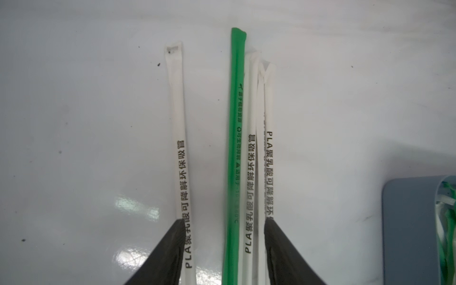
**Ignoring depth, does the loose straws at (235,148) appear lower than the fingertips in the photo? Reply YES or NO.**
NO

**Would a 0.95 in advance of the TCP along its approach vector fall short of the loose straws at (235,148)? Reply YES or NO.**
YES

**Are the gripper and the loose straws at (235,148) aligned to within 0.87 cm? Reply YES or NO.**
NO

